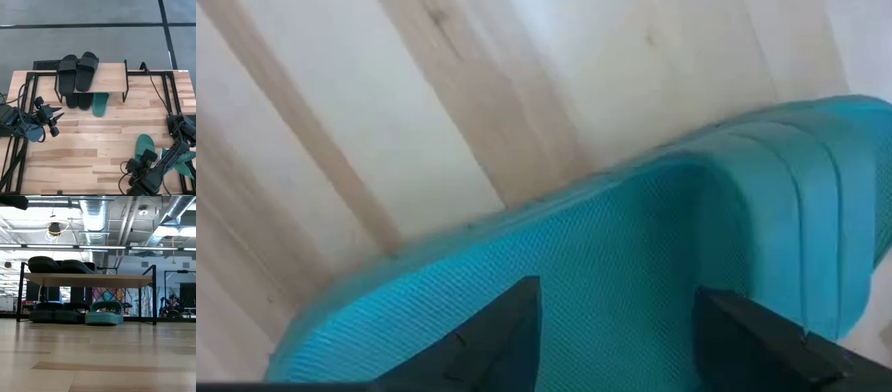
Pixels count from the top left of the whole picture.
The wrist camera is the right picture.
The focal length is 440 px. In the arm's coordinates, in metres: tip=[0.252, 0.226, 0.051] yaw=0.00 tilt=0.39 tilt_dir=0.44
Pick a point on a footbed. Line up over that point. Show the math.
Footbed: at (614, 262)
Going straight down, the gripper lands at: (563, 250)
Offset right in the image ≈ 0.018 m
Offset up in the image ≈ -0.006 m
Image right, in the arm's axes = (cos(yaw), sin(yaw)) = (cos(0.00), sin(0.00)) = (1.000, 0.000)
Image up, in the arm's axes = (-sin(yaw), cos(yaw)) = (0.000, 1.000)
Move = offset right * image right + offset up * image up = 0.018 * (1.000, 0.000) + (-0.006) * (0.000, 1.000) = (0.018, -0.006) m
Target = tip + move = (0.252, 0.226) + (0.018, -0.006) = (0.270, 0.220) m
Length of the move = sqrt(0.018^2 + (-0.006)^2) = 0.019 m
Lined up before the move (within 0.02 m)? 0.019 < 0.02, so yes
